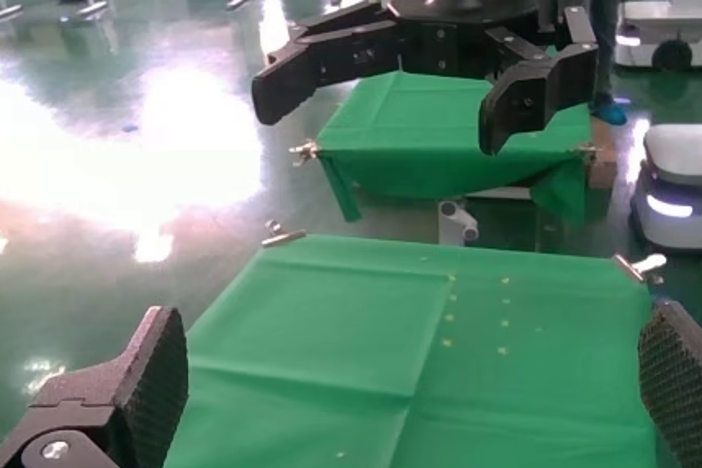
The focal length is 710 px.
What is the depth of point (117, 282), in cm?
216.1
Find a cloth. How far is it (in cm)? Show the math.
Location: (401, 149)
Edge pixels: (319, 146), (578, 147)
Size in the image = √((578 - 319)² + (147 - 146)²) = 259 px
Actual size ≈ 50.0 cm
Depth = focal length × actual size / size in the image = 710 × 50.0 / 259 = 137.1 cm
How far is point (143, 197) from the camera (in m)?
2.617
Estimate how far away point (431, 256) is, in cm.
102.3
